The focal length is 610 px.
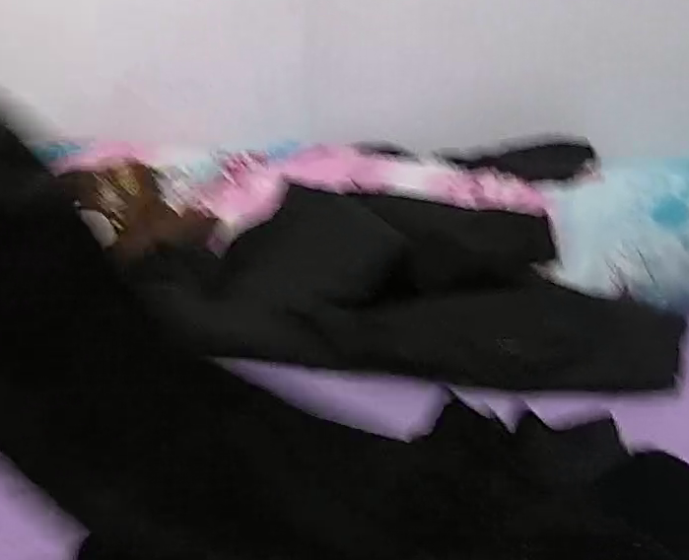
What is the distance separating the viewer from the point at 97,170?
1198mm

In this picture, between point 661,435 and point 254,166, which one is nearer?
point 661,435

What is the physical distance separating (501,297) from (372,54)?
758 mm

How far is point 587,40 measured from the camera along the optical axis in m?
1.119

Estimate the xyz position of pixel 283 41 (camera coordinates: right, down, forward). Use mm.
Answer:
(-152, -568, 1364)

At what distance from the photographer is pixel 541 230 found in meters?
0.886

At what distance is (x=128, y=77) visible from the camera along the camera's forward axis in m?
1.537

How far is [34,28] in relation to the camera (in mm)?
1622

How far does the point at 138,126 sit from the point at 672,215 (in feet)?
4.299

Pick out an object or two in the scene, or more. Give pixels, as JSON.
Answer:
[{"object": "thick black fleece garment", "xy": [429, 528]}]

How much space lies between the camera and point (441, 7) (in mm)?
1216

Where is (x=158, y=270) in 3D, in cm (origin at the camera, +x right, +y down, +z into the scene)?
(-29.1, -2.5, 93.3)

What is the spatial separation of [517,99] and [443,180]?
31.5cm

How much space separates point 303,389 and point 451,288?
281 millimetres

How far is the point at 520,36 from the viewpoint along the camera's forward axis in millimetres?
1172

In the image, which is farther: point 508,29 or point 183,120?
point 183,120

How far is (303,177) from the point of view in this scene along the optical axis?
1.118 metres

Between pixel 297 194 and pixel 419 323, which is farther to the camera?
pixel 297 194
